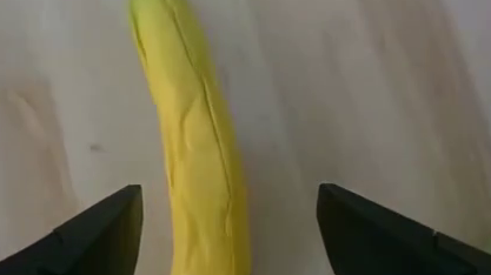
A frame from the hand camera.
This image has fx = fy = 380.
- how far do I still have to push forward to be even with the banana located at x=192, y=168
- 0.6 inches
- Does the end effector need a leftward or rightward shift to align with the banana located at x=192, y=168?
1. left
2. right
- 1.
